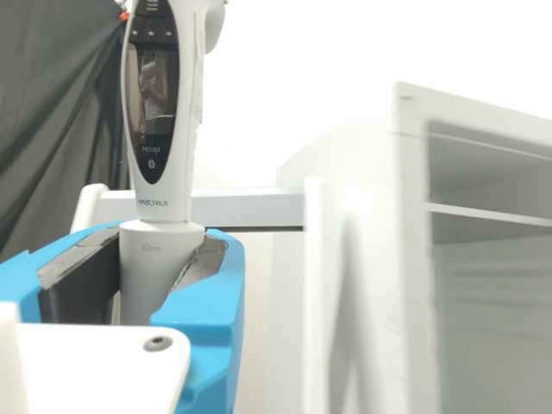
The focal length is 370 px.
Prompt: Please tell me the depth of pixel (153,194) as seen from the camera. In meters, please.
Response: roughly 0.118 meters

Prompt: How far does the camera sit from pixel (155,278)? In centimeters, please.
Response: roughly 11.7 centimeters

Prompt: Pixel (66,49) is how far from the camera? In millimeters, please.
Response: roughly 1118 millimeters

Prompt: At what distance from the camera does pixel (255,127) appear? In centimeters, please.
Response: roughly 130.3 centimeters

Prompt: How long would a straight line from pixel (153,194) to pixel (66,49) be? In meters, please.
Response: roughly 1.246 meters

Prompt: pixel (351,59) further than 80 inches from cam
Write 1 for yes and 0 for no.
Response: 0

